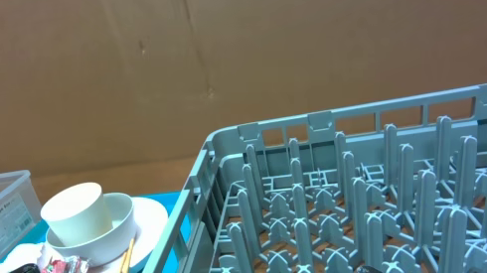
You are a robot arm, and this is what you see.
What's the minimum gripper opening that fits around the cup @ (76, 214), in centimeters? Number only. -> 6.6
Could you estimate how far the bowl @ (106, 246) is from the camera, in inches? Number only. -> 15.2
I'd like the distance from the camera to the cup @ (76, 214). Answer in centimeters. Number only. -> 36.3
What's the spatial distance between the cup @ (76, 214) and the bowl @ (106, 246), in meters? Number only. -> 0.055
